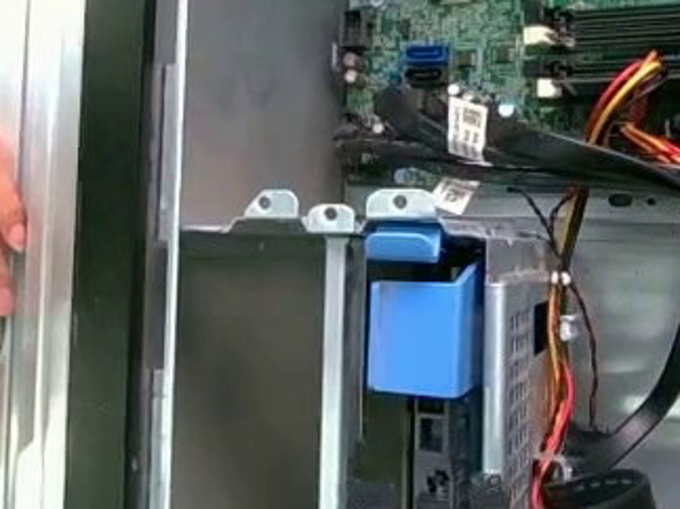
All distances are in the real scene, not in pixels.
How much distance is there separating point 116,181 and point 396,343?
0.080 metres

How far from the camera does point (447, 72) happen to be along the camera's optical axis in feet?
1.087

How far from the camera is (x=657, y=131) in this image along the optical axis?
0.973 feet

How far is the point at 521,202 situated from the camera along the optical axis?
1.005 feet

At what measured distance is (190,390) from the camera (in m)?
0.257

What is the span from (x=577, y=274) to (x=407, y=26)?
0.404 feet

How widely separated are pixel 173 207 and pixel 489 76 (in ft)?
0.545

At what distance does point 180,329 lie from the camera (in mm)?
253

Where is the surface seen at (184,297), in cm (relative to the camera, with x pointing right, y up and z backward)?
(-4.7, -1.3, -25.6)

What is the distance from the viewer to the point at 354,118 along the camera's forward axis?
0.348 m

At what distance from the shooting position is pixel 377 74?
1.136ft

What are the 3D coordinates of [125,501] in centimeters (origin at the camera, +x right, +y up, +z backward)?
(-5.2, -6.0, -20.9)

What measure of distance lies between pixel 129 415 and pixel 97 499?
0.022m

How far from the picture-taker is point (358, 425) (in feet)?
0.686

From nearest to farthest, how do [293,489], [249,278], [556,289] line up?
[556,289], [249,278], [293,489]

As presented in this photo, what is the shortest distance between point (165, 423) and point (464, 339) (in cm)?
7.7

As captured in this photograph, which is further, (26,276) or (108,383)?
(26,276)

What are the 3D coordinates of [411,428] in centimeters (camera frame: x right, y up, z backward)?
(1.7, -4.1, -20.3)

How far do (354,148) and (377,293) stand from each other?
13.2 cm

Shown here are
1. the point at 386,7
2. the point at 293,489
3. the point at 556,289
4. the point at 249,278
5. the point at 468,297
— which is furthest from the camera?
the point at 386,7

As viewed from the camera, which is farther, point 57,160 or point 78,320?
point 57,160

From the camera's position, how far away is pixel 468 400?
0.662 feet

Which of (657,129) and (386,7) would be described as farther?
(386,7)
